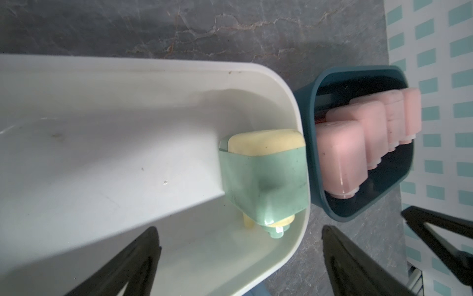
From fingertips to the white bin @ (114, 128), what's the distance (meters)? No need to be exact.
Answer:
about 0.13m
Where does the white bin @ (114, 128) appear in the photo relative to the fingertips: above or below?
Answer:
above
